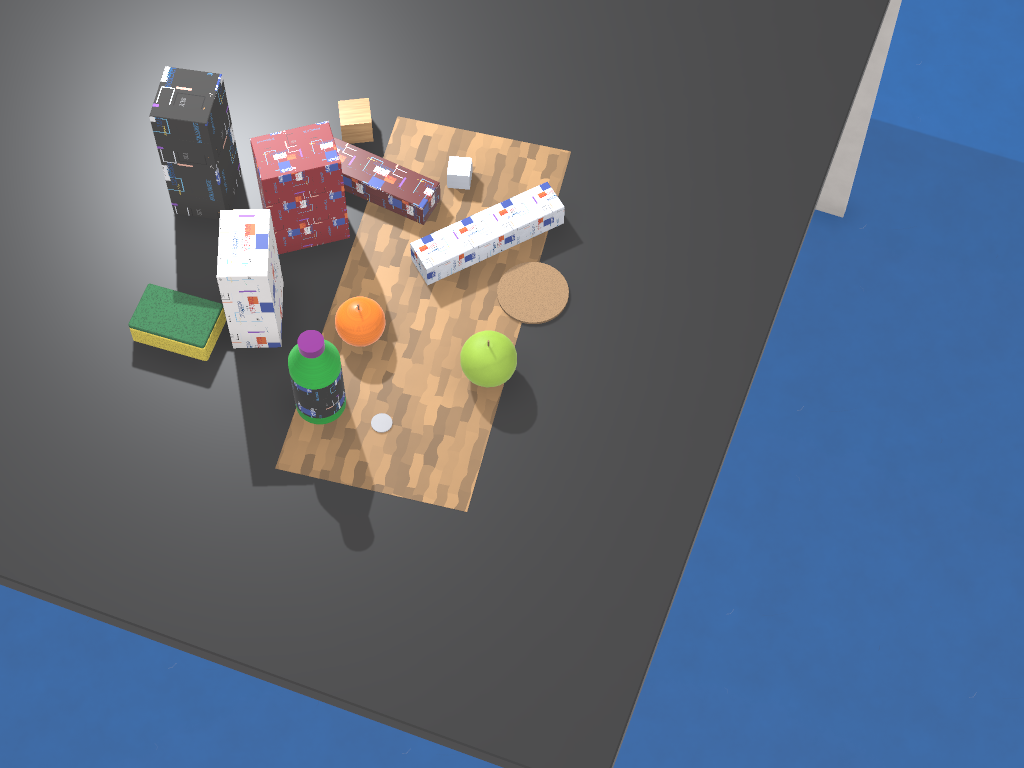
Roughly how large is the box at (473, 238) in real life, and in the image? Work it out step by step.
Physical size ≈ 19.9 cm
Edges: (415, 265), (559, 200)
Size in the image = √((559 − 415)² + (265 − 200)²) = 158 px
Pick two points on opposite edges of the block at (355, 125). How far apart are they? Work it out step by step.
Physical size ≈ 5.4 cm
Edges: (353, 99), (357, 142)
Size in the image = √((357 − 353)² + (142 − 99)²) = 43 px
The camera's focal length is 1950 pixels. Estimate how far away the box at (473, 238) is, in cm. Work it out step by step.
Distance = focal length × physical size / size in the image = 1950 × 19.9 / 158 = 245.6 cm
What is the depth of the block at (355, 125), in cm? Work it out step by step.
Distance = focal length × physical size / size in the image = 1950 × 5.4 / 43 = 244.9 cm
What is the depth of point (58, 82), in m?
2.55
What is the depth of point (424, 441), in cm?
228.7
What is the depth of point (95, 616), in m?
2.20
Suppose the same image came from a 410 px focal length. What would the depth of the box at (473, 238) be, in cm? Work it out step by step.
Distance = focal length × physical size / size in the image = 410 × 19.9 / 158 = 51.6 cm
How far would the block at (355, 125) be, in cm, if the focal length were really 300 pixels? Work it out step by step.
Distance = focal length × physical size / size in the image = 300 × 5.4 / 43 = 37.7 cm
